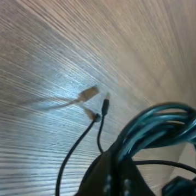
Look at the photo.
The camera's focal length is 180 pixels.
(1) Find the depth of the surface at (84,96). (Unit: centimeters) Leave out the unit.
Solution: 23.7
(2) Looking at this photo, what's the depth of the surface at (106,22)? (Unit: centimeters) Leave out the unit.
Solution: 21.7
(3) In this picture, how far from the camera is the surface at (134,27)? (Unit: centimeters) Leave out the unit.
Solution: 25.5
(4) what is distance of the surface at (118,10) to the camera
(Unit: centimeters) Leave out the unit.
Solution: 22.3
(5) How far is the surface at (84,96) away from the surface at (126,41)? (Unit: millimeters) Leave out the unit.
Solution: 100
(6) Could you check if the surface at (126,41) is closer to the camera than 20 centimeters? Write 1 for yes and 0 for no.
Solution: 0
